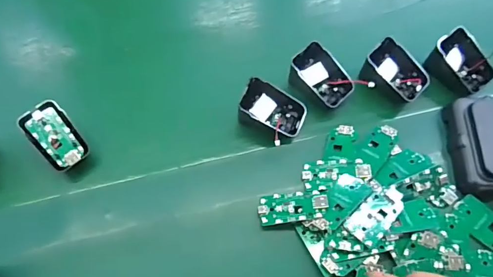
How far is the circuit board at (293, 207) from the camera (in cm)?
36.9
